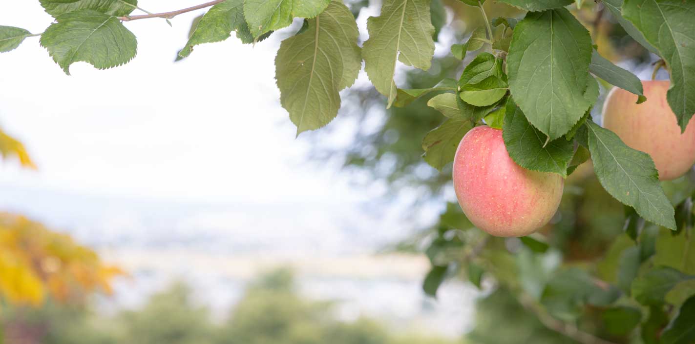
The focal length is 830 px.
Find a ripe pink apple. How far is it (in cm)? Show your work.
Pixel: (502, 187)
Endpoints: (458, 147), (543, 224)
Size in the image = sqrt((543 - 458)^2 + (224 - 147)^2) = 115 px
Physical size: about 8.8 cm
Depth = focal length * physical size / size in the image = 830 * 8.8 / 115 = 63.5 cm
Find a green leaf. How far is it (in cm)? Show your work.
Pixel: (550, 70)
Endpoints: (547, 11), (552, 139)
Size in the image = sqrt((552 - 547)^2 + (139 - 11)^2) = 128 px
Physical size: about 8.4 cm
Depth = focal length * physical size / size in the image = 830 * 8.4 / 128 = 54.5 cm
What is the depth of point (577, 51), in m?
0.549
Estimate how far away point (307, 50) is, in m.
0.698
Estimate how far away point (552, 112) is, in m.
0.536
